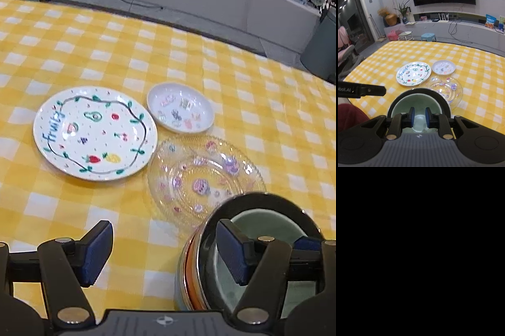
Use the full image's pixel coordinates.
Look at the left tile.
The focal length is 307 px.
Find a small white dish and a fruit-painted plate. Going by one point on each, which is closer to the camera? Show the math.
Small white dish: at (180, 108), depth ≈ 43.6 cm
Fruit-painted plate: at (95, 134), depth ≈ 35.7 cm
Comparison: 35.7 < 43.6
Closer to the camera: fruit-painted plate
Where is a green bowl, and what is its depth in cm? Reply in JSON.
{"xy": [269, 229], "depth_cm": 23.4}
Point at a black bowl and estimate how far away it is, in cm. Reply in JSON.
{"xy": [265, 202], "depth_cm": 23.7}
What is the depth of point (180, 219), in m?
0.319
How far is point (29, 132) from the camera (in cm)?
33.7
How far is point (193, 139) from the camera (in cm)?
39.3
